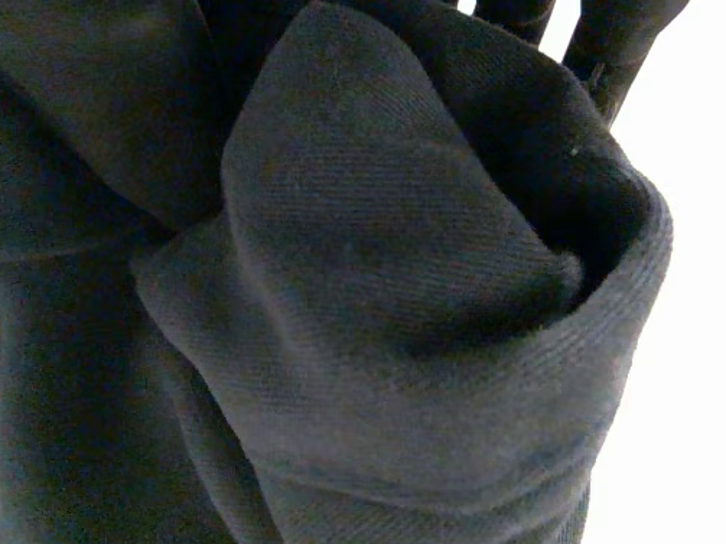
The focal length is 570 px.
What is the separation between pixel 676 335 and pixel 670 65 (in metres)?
0.306

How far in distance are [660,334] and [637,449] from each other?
109mm

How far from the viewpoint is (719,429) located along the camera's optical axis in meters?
0.518

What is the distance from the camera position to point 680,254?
0.564 meters

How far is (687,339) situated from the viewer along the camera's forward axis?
53.9 centimetres

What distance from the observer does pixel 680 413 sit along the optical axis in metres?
0.519

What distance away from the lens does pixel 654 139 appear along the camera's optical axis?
1.963 feet

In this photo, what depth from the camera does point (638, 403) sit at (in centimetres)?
51.9

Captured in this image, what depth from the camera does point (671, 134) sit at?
0.601 meters

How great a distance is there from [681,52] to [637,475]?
45.9 centimetres

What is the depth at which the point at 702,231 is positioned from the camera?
0.571m

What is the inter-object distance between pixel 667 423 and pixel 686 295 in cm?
12.5

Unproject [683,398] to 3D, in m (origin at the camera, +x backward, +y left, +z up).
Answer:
(-0.523, -0.289, -0.115)

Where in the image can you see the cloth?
[325, 338]

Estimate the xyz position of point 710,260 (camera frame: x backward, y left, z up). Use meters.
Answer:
(-0.564, -0.342, 0.012)
